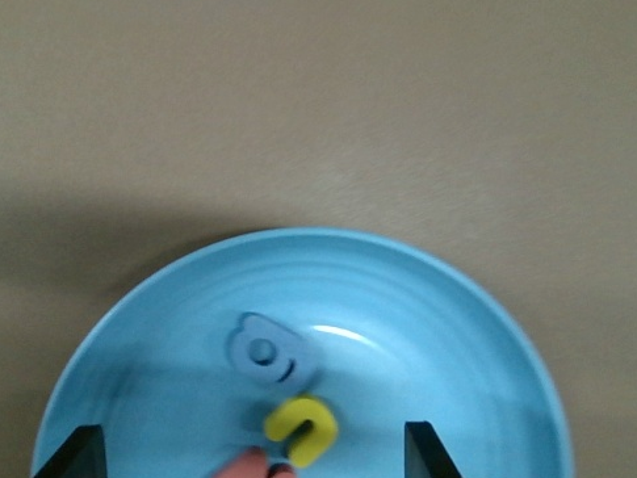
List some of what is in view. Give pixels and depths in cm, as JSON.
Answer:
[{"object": "blue letter", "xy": [267, 353], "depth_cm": 19.6}, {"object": "sky blue plate", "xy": [457, 363], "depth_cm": 19.9}, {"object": "yellow letter", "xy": [302, 432], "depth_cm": 19.8}]

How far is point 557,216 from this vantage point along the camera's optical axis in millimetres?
218

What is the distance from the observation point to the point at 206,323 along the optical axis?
191mm

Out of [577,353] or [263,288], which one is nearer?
[263,288]

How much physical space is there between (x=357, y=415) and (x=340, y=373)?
18 millimetres

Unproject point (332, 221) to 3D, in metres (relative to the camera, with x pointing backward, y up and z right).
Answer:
(-0.207, 0.007, 0.006)

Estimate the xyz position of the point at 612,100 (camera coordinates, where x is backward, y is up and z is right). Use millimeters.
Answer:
(-220, 58, 124)

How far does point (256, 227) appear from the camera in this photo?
203mm

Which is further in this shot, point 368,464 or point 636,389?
point 636,389

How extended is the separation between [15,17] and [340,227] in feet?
0.498

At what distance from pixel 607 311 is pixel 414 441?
0.131m

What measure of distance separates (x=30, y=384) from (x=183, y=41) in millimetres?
148

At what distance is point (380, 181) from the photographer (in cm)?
20.9

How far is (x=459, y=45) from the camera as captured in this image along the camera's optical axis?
212 millimetres

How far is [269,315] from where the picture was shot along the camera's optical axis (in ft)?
0.640

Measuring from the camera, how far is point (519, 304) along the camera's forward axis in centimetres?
21.6

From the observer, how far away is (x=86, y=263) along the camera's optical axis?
0.639 ft
